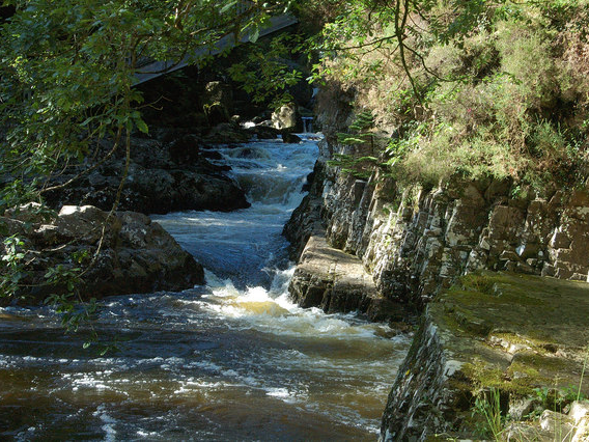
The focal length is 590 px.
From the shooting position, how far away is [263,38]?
18.8 metres

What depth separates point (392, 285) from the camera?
28.7 ft

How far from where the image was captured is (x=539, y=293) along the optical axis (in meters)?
5.13

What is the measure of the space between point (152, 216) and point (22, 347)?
9.38 m

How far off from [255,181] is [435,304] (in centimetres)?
1485

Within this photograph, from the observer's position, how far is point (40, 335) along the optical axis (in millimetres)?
8045

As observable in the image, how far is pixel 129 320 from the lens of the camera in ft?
29.6

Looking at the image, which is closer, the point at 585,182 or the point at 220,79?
the point at 585,182

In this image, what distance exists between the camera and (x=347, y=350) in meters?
7.76

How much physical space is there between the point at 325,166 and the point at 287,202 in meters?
3.79

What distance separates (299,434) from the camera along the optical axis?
5.39 m

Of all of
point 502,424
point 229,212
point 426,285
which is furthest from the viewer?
point 229,212

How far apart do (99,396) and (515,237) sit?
16.8ft

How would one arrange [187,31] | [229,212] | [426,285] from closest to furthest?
[187,31]
[426,285]
[229,212]

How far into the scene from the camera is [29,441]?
16.7 feet

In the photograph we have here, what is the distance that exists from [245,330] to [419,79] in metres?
4.83

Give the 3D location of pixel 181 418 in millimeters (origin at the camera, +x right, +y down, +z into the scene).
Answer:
(-1071, 1881, 5623)

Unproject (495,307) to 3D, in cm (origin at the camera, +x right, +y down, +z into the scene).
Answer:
(154, 67, 453)

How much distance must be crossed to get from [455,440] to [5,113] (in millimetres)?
3204

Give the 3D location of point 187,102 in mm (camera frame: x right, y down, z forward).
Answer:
(-4466, -4940, 24570)

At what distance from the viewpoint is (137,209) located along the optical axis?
55.0 ft

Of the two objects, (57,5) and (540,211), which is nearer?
(57,5)

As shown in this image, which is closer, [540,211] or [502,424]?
[502,424]
